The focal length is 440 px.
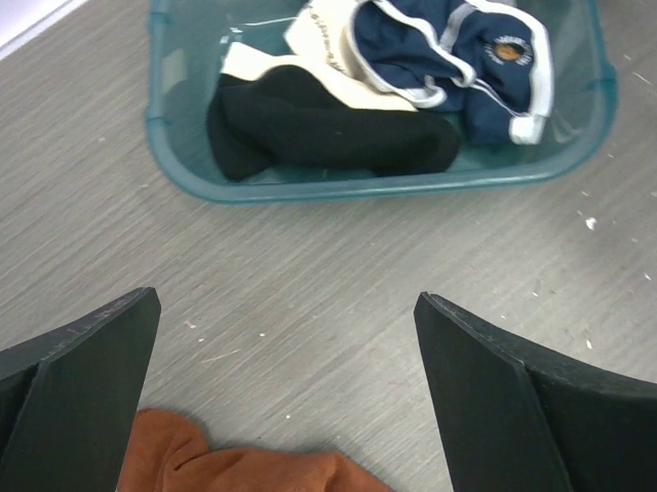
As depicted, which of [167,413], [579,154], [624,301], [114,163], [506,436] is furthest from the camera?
[114,163]

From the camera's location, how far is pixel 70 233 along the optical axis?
0.416 meters

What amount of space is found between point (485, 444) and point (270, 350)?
0.308m

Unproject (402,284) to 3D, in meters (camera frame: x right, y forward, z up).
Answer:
(0.065, 0.403, -0.034)

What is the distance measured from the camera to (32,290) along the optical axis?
0.405 metres

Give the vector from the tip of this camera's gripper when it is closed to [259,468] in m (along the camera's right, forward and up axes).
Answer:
(-0.040, 0.194, -0.157)

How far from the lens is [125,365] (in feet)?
0.382

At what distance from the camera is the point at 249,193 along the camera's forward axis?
0.334 m

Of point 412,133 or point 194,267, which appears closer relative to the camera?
point 412,133

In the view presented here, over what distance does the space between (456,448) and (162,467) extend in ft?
1.032

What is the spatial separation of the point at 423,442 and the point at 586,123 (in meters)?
0.281

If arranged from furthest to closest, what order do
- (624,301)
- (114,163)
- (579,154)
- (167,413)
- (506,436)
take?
1. (114,163)
2. (624,301)
3. (167,413)
4. (579,154)
5. (506,436)

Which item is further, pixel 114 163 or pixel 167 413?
pixel 114 163

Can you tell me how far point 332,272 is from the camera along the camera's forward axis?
406 millimetres

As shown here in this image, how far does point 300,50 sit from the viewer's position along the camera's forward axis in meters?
0.422

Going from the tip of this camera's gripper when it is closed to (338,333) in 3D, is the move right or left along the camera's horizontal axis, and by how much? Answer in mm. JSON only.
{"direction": "right", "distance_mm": 23}

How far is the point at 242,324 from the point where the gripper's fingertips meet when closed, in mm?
261

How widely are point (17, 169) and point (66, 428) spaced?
45.3cm

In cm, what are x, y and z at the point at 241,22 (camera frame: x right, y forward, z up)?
(-8.8, 44.0, 22.6)

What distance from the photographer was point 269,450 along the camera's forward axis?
36.7cm

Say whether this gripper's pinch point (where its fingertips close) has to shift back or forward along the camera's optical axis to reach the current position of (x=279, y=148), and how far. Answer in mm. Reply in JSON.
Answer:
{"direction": "forward", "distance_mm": 217}

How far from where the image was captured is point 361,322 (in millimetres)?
396

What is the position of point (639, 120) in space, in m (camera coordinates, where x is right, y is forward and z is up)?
(0.286, 0.433, 0.116)

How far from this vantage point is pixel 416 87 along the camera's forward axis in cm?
40.0

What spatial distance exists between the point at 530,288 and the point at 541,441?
0.351 metres

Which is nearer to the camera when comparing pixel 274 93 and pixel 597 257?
pixel 274 93

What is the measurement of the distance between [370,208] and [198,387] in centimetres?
22.5
